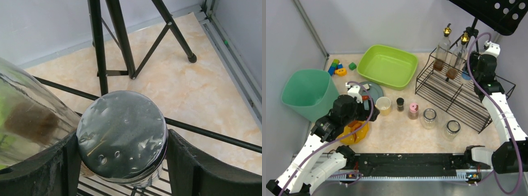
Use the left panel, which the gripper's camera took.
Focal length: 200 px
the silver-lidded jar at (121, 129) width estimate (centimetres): 5.7
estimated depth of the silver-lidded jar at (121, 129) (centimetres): 12.2
